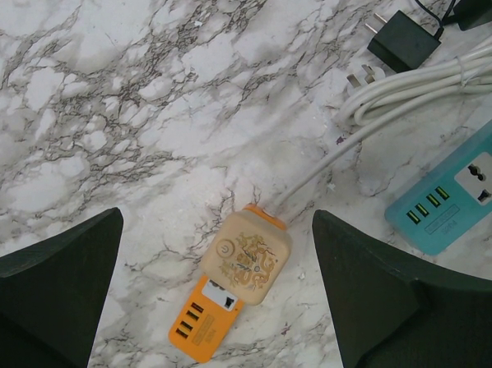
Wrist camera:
Operator: The yellow cube adapter at (242, 263) stays where it is. Does the black plug adapter at (401, 43) need to be moved left or right to reach it?
Robot: Left.
Operator: With respect to the picture, does the black plug adapter at (401, 43) head down or up to reach the yellow cube adapter at (242, 263)?
Robot: Down.
Operator: Is 500 mm of forward travel too little to carry the fingertips to the point where they line up with the black plug adapter at (401, 43)? True or false?
Robot: False.
